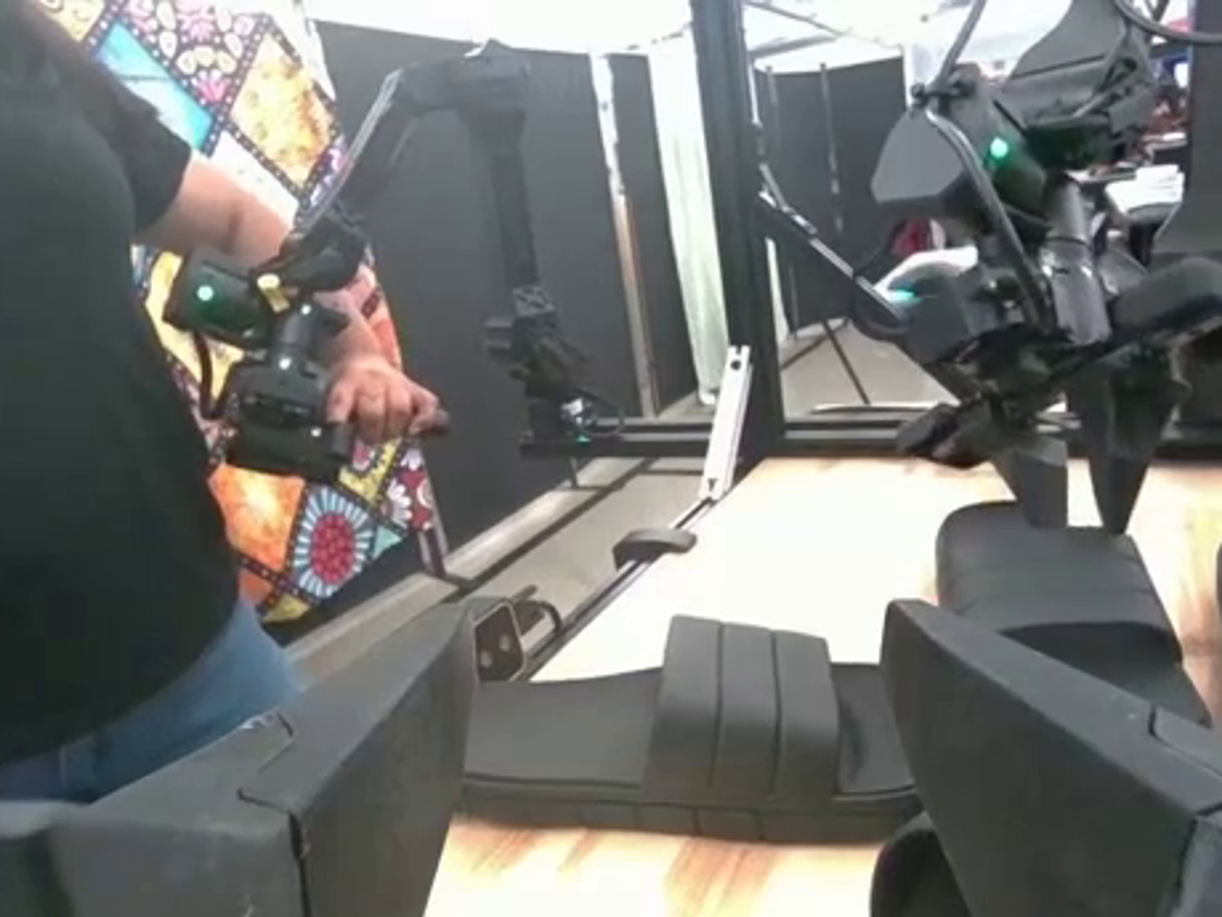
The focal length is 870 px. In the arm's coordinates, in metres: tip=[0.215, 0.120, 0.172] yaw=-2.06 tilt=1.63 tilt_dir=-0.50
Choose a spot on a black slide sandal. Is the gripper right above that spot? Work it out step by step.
Black slide sandal: at (731, 745)
Spot straight below the gripper: below the image
Error right in the image ≈ 0.023 m
Error up in the image ≈ 0.210 m
Image right, in the arm's axes = (cos(yaw), sin(yaw)) = (cos(-2.06), sin(-2.06)) = (-0.470, -0.883)
Image up, in the arm's axes = (-sin(yaw), cos(yaw)) = (0.883, -0.470)
Move = error right × image right + error up × image up = 0.023 × (-0.470, -0.883) + 0.210 × (0.883, -0.470) = (0.175, -0.119) m
New position = tip + move = (0.215, 0.120) + (0.175, -0.119) = (0.390, 0.001) m
Length of the move = √(0.175² + (-0.119)²) = 0.212 m
Lined up (within 0.02 m)? 0.212 ≥ 0.02, so no
